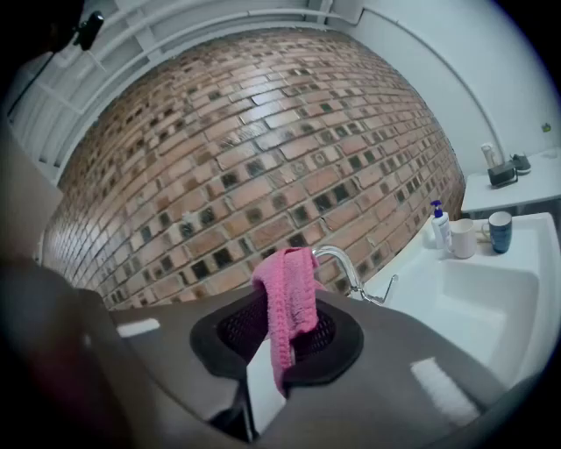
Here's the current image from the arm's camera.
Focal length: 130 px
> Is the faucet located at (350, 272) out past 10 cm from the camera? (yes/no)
Yes
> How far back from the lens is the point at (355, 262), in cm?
35.6
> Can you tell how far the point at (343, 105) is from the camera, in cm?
38.3
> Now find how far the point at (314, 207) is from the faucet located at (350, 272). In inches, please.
7.4
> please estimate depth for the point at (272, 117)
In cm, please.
35.7
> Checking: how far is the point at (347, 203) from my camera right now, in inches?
14.2
